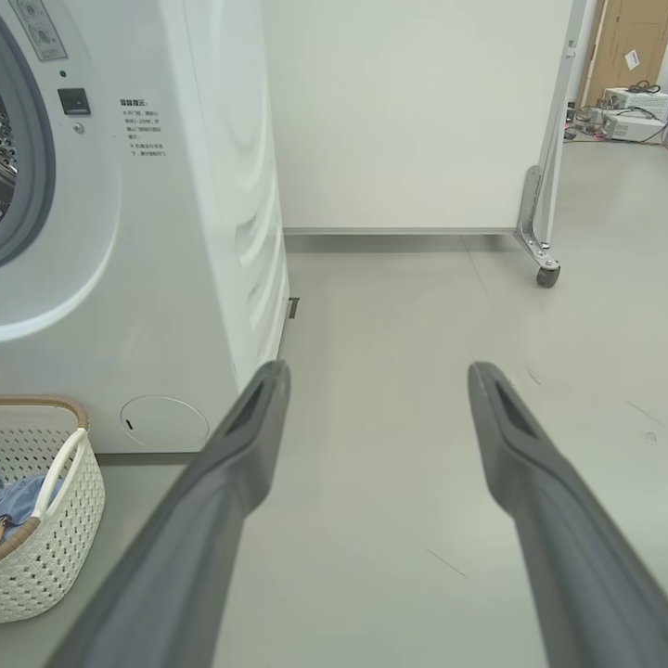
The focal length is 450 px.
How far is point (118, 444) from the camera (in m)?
0.595
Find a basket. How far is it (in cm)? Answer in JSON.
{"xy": [24, 432], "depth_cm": 54.5}
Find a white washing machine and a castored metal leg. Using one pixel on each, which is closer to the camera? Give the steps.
White washing machine: pixel (24, 186), depth ~ 41.0 cm
Castored metal leg: pixel (523, 233), depth ~ 108.9 cm
Comparison: 41.0 < 108.9
Answer: white washing machine
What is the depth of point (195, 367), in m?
0.517
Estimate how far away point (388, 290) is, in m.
1.005
